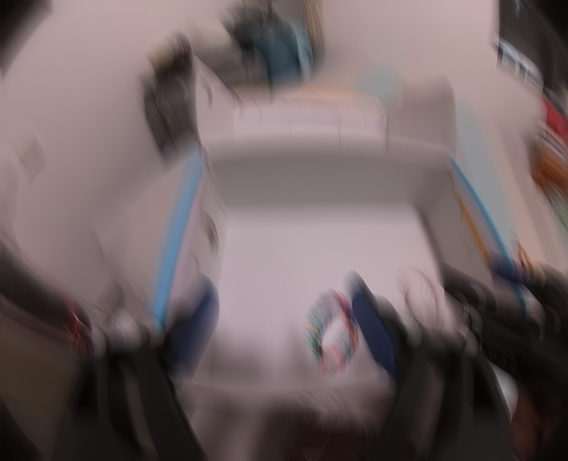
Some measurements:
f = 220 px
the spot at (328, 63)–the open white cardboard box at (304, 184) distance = 109cm.
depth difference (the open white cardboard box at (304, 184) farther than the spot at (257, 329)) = 5cm.
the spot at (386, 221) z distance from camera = 31cm.
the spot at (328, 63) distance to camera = 90cm.
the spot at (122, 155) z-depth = 60cm.
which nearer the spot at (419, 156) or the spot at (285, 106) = The spot at (419, 156).
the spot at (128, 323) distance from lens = 71cm.
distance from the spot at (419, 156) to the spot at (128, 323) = 108cm.
